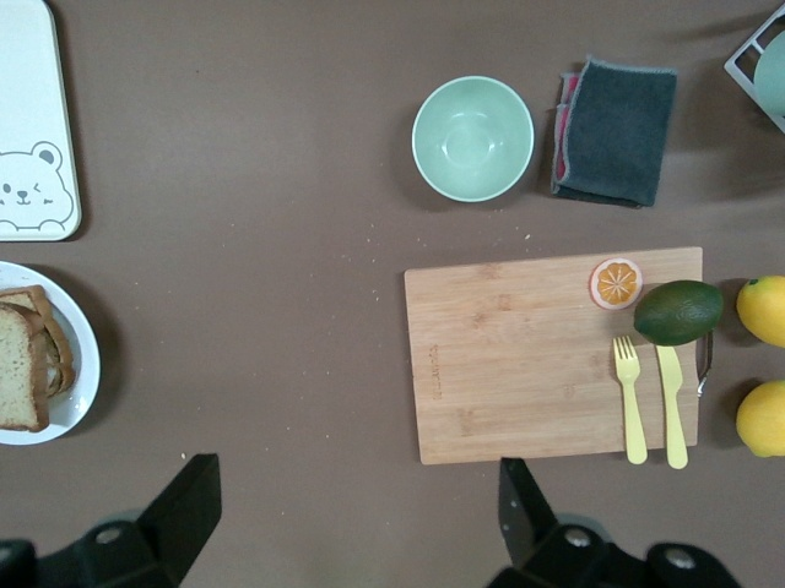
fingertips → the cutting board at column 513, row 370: 41.3 cm
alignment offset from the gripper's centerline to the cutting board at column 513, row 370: right: 15.0 cm and down: 7.1 cm
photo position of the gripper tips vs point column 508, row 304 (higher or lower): lower
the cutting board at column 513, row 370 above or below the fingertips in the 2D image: above
